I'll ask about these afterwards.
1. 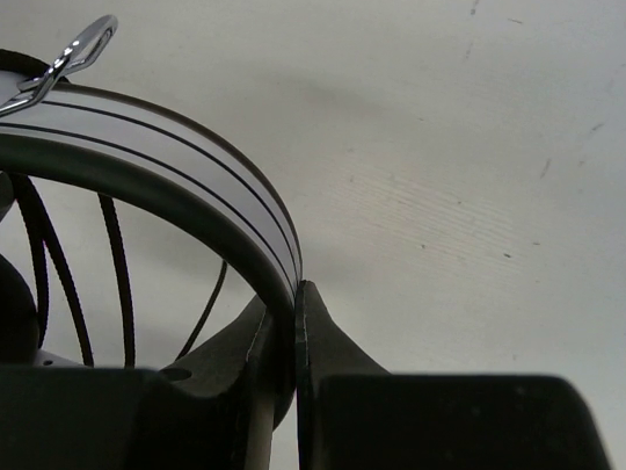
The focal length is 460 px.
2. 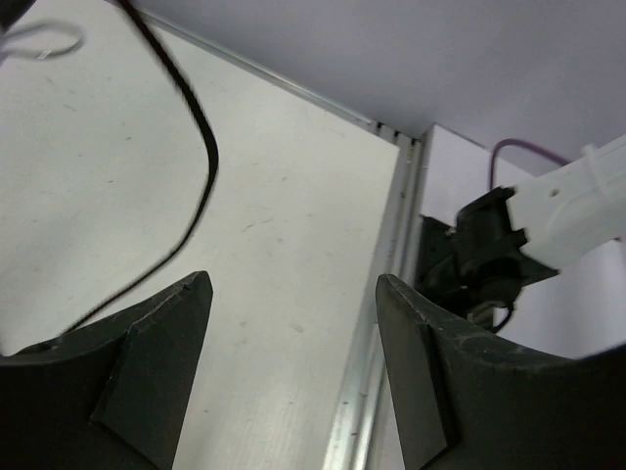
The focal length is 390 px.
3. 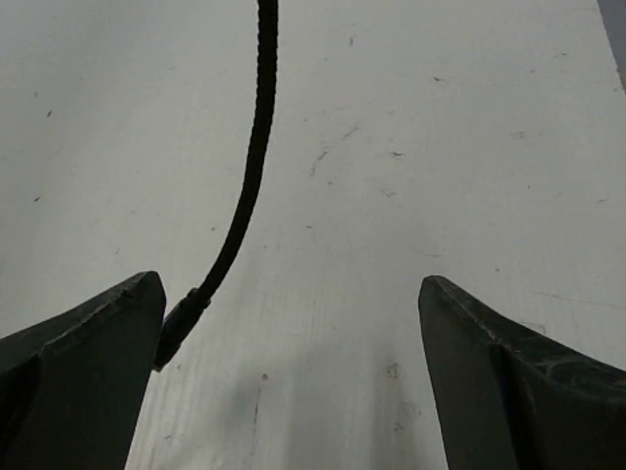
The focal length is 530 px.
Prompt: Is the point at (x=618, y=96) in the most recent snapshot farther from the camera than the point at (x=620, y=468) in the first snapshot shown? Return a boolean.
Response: false

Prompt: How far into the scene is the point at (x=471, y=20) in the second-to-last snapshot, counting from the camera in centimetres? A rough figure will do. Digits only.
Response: 48

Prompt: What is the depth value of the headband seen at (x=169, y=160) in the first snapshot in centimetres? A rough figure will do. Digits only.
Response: 10

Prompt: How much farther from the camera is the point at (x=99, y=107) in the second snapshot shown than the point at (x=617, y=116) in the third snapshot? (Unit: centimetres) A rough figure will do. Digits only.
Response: 18

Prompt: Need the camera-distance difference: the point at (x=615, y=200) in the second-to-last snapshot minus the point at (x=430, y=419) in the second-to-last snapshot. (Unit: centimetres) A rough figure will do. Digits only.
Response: 17

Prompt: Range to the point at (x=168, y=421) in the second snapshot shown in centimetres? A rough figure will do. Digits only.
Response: 11

